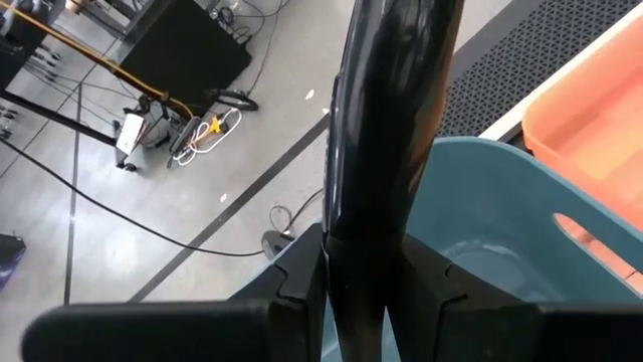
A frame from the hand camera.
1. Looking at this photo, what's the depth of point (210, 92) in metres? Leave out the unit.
2.05
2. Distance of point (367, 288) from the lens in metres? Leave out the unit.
0.09
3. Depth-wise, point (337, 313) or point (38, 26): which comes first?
point (337, 313)
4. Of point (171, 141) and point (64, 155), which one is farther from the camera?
point (64, 155)
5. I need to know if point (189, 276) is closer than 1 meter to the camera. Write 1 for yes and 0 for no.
0
